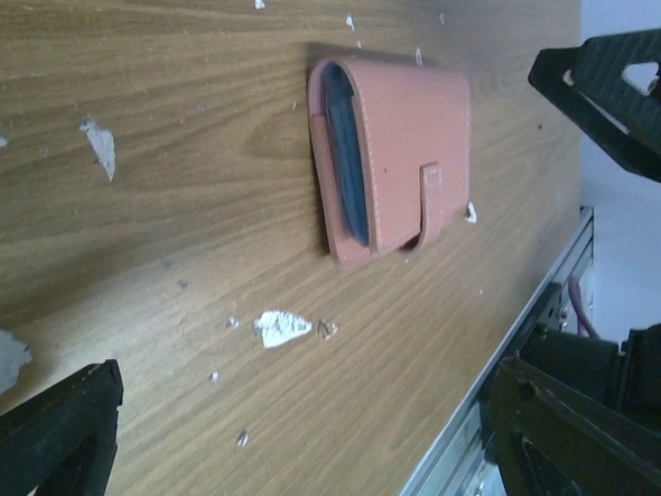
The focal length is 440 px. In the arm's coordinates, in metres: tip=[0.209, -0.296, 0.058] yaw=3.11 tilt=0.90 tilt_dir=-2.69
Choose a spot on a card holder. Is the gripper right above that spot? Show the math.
Card holder: at (396, 187)
Spot straight below the gripper: (179, 342)
Offset right in the picture ≈ 0.081 m
Offset up in the picture ≈ 0.046 m
Picture right, in the arm's axes = (cos(yaw), sin(yaw)) = (cos(3.11), sin(3.11)) = (-1.000, 0.032)
Picture up, in the arm's axes = (-sin(yaw), cos(yaw)) = (-0.032, -1.000)
Move = offset right × picture right + offset up × picture up = 0.081 × (-1.000, 0.032) + 0.046 × (-0.032, -1.000) = (-0.082, -0.043) m
Goal = tip + move = (0.209, -0.296) + (-0.082, -0.043) = (0.127, -0.339) m
Distance to move = √((-0.082)² + (-0.043)²) = 0.093 m
Lined up (within 0.02 m)? 0.093 ≥ 0.02, so no
